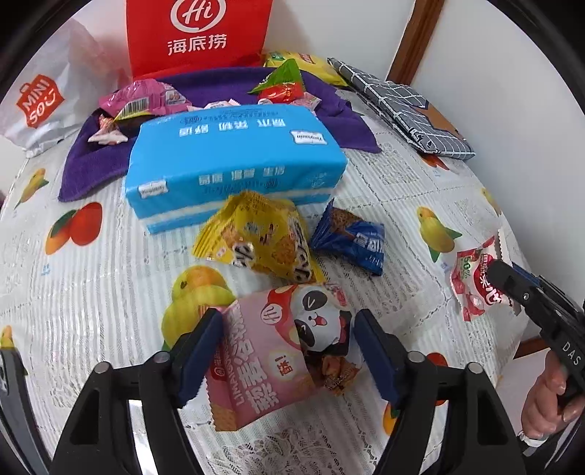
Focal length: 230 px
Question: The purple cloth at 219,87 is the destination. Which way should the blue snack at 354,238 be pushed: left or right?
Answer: Left.

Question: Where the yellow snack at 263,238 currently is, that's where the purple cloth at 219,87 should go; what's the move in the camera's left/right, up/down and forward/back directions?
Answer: Right 9.9 centimeters, down 26.2 centimeters, back 16.0 centimeters.

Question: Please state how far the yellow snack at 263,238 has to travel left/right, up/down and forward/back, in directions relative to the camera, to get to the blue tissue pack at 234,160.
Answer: Left 2.0 centimeters, up 4.8 centimeters, forward 0.6 centimeters.

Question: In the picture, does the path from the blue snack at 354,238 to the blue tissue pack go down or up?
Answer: Up.

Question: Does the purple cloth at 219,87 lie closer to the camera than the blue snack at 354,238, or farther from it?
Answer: Farther.

